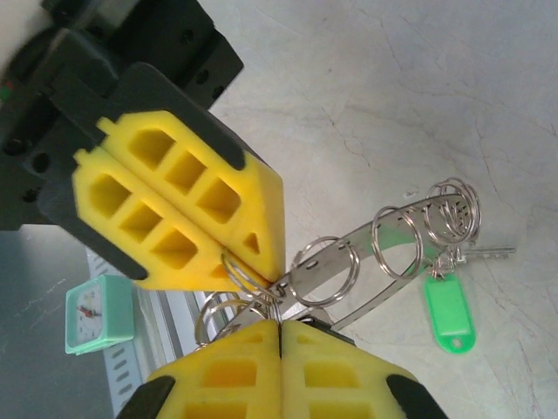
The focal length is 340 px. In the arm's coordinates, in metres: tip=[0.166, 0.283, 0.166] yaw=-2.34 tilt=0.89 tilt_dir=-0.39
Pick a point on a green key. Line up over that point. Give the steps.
Green key: at (446, 307)
Spot straight below the gripper: (378, 336)
Offset right in the picture ≈ 0.044 m
Offset up in the picture ≈ 0.016 m
Picture right, in the arm's axes = (cos(yaw), sin(yaw)) = (cos(-2.34), sin(-2.34)) = (-0.696, -0.718)
Picture up, in the arm's axes = (-sin(yaw), cos(yaw)) = (0.718, -0.696)
Move = offset right * picture right + offset up * picture up = 0.044 * (-0.696, -0.718) + 0.016 * (0.718, -0.696) = (-0.019, -0.043) m
New position = tip + move = (0.166, 0.283) + (-0.019, -0.043) = (0.147, 0.240) m
Length of the move = sqrt((-0.019)^2 + (-0.043)^2) = 0.047 m
Lined up to begin with (within 0.02 m)? 0.047 >= 0.02, so no
